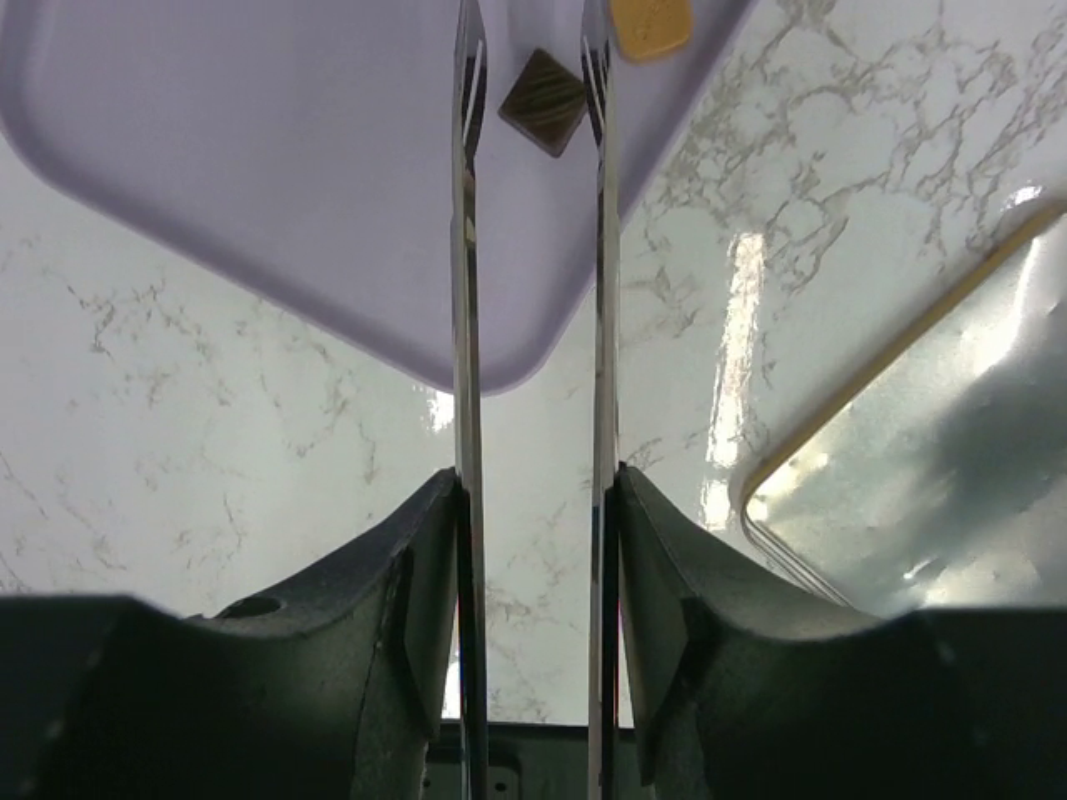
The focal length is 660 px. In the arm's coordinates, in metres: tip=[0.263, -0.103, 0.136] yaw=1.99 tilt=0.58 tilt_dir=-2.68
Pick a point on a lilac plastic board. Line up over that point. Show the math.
Lilac plastic board: pixel (264, 134)
Going straight down, the gripper lands at: (545, 364)
Error right in the image ≈ -0.104 m
Error up in the image ≈ 0.086 m
Image right, in the arm's axes = (cos(yaw), sin(yaw)) = (cos(1.99), sin(1.99)) = (-0.407, 0.913)
Image up, in the arm's axes = (-sin(yaw), cos(yaw)) = (-0.913, -0.407)
Move = error right × image right + error up × image up = -0.104 × (-0.407, 0.913) + 0.086 × (-0.913, -0.407) = (-0.036, -0.130) m
Target = tip + move = (0.263, -0.103) + (-0.036, -0.130) = (0.227, -0.233) m
Distance to move = √((-0.036)² + (-0.130)²) = 0.135 m
Lined up to begin with (within 0.02 m)? 0.135 ≥ 0.02, so no
